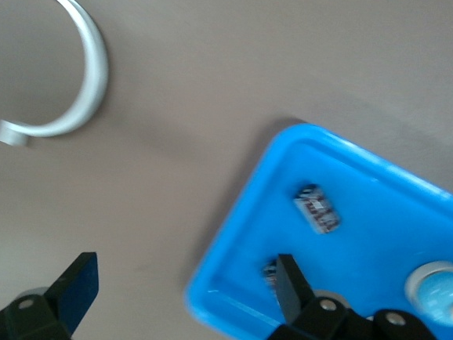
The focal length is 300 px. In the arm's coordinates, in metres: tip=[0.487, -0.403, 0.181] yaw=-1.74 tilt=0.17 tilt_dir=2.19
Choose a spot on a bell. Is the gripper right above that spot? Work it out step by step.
Bell: at (435, 289)
Where the gripper would land: (216, 176)
Gap right in the image ~ 0.234 m
Gap up in the image ~ -0.113 m
Image right, in the arm's axes = (cos(yaw), sin(yaw)) = (cos(-1.74), sin(-1.74)) = (-0.168, -0.986)
Image up, in the arm's axes = (-sin(yaw), cos(yaw)) = (0.986, -0.168)
Move = gap right * image right + gap up * image up = 0.234 * (-0.168, -0.986) + (-0.113) * (0.986, -0.168) = (-0.151, -0.212) m
Goal = tip + move = (0.487, -0.403) + (-0.151, -0.212) = (0.336, -0.615) m
Length of the move = sqrt((-0.151)**2 + (-0.212)**2) = 0.260 m
Lined up (within 0.02 m)? 0.260 >= 0.02, so no
